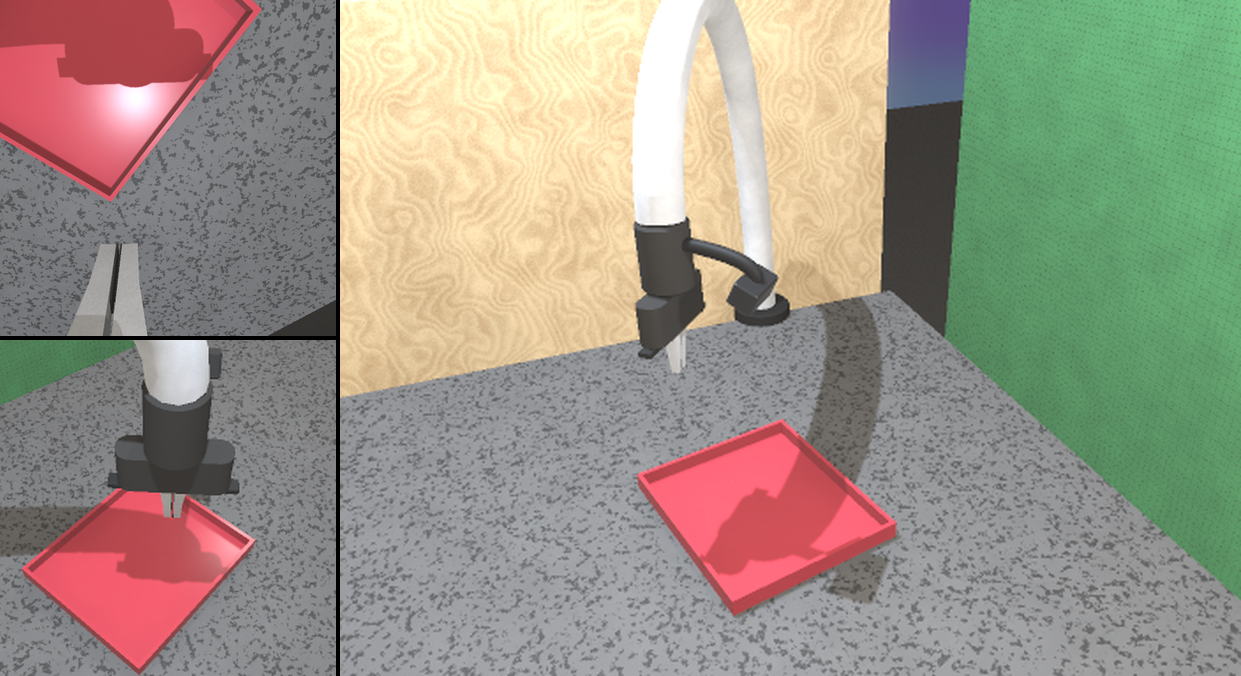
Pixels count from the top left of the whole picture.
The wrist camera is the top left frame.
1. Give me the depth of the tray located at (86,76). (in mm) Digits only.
269
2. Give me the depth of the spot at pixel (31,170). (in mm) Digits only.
309
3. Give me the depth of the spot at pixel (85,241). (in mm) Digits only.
358
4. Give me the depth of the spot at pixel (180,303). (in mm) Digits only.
421
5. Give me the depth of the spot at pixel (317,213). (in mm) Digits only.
369
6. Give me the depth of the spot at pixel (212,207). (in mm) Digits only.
351
